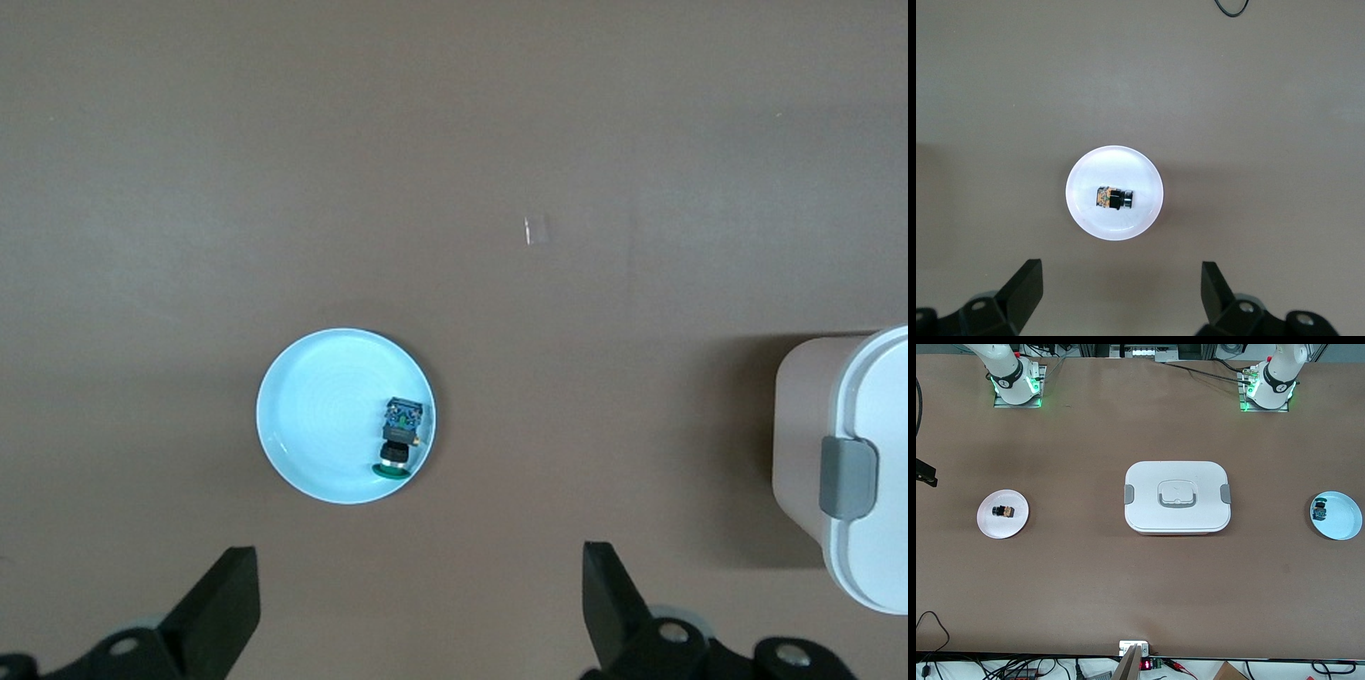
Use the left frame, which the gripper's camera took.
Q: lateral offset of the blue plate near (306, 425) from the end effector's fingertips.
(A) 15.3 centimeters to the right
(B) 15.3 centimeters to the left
(B) 15.3 centimeters to the left

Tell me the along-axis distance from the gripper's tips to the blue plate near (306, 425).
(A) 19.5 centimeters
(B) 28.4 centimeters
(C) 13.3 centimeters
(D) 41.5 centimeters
(D) 41.5 centimeters

